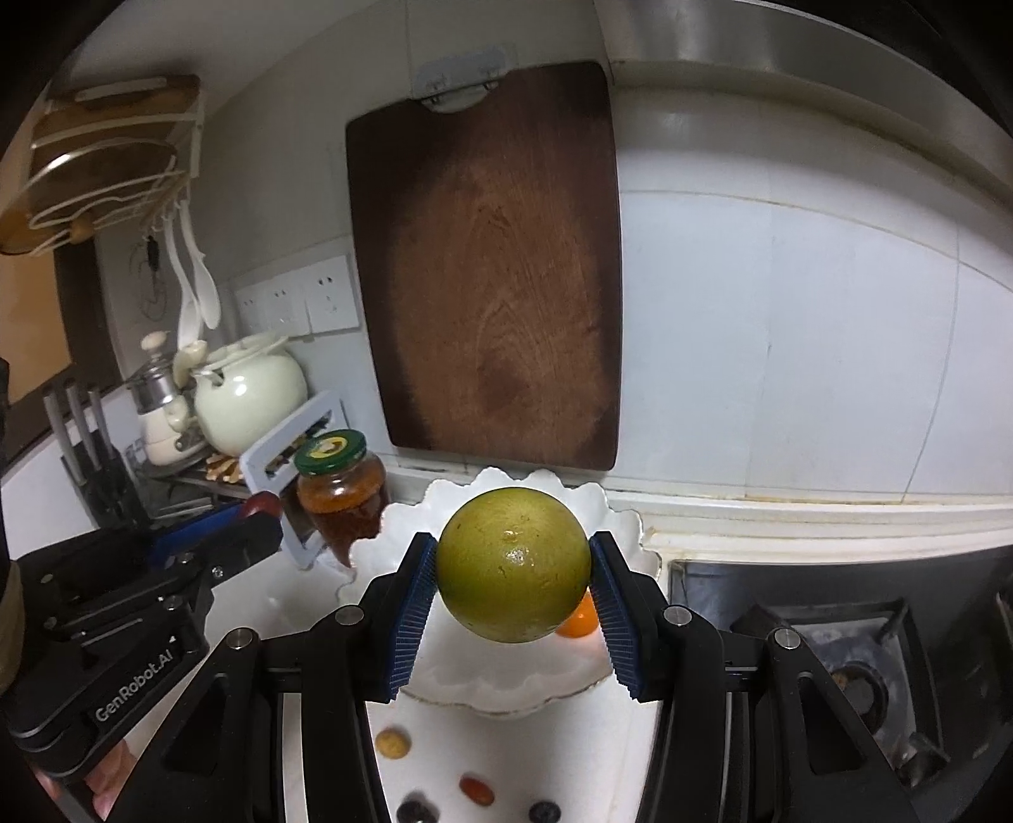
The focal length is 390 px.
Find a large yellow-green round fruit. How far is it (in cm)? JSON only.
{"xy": [511, 555], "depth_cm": 9.6}
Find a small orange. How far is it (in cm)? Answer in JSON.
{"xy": [582, 621], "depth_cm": 29.5}
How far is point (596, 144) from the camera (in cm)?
24.3
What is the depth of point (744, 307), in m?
0.295
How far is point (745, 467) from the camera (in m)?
0.369
